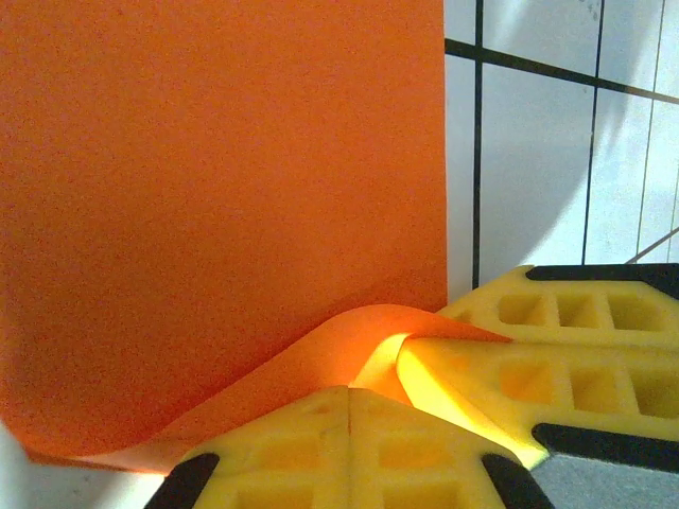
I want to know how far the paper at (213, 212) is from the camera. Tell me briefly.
0.071 metres or so.

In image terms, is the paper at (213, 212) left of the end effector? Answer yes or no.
Yes

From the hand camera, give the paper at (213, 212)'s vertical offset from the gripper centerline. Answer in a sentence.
Go 0.047 metres up.

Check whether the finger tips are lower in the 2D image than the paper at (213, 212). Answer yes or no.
Yes.

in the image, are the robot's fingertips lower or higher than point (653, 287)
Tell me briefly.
In the image, the robot's fingertips appear lower than point (653, 287).

